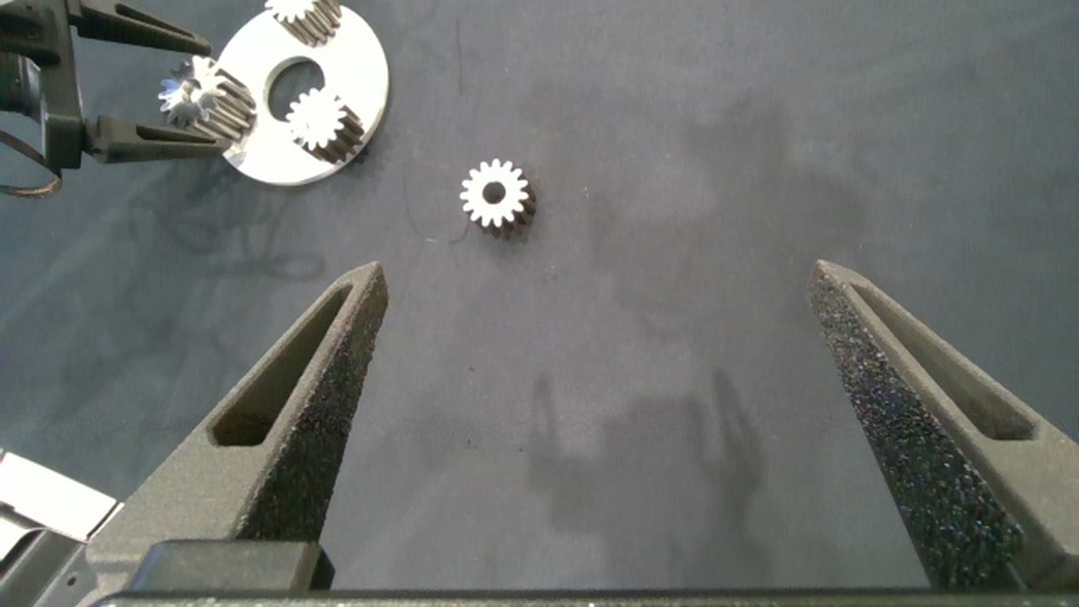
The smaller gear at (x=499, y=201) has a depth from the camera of 13 in.
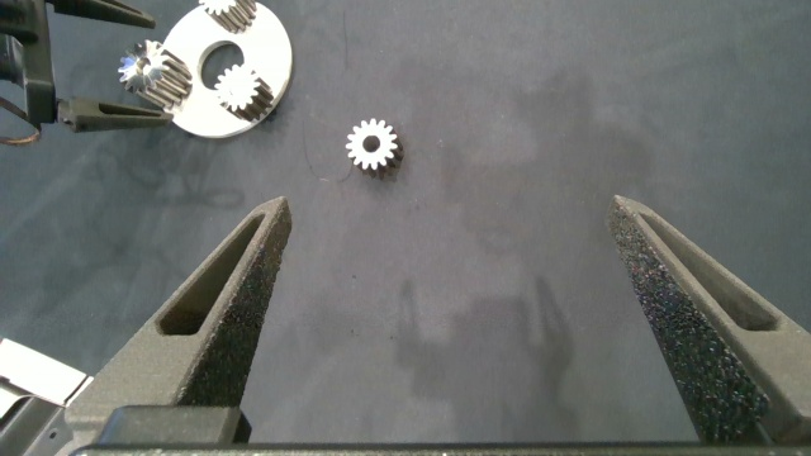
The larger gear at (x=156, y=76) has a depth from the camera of 14 in.
